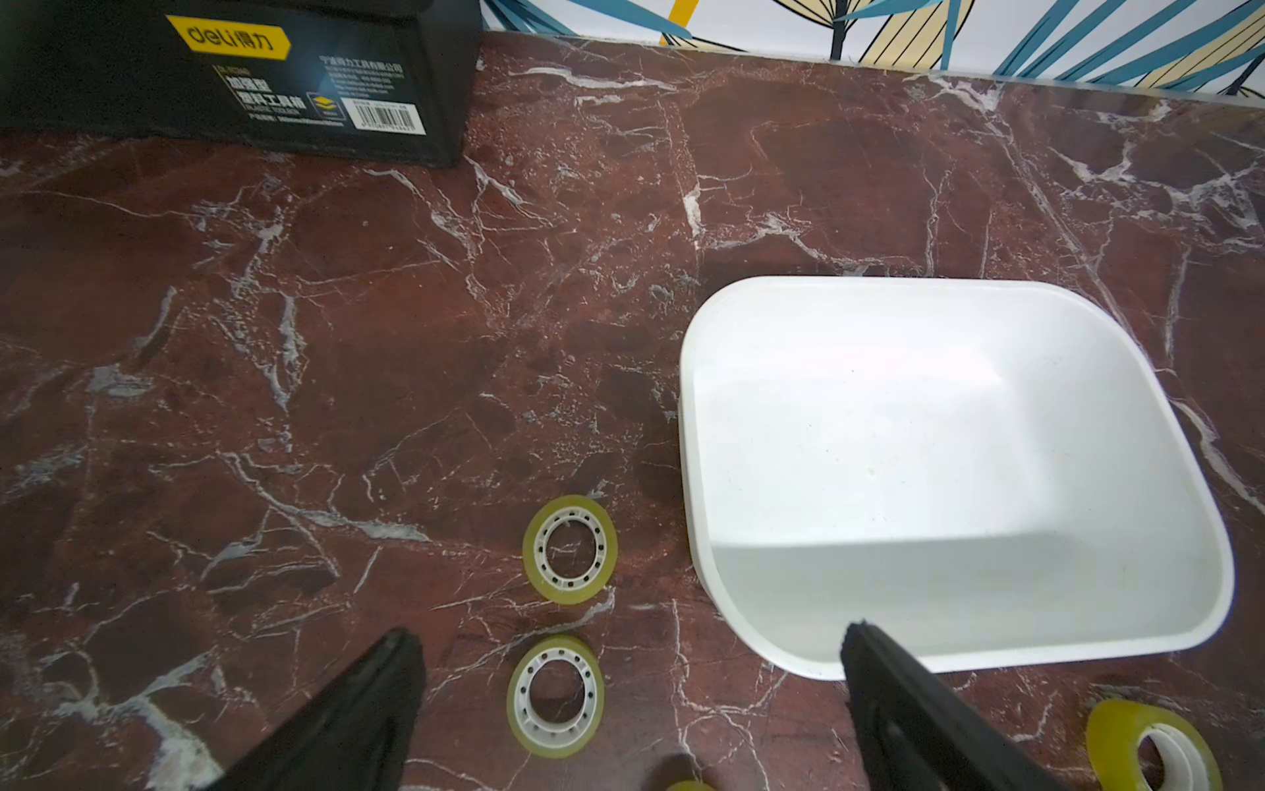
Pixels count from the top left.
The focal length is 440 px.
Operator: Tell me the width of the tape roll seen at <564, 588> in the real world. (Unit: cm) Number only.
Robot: 5
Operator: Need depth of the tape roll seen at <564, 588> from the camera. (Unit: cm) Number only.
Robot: 21
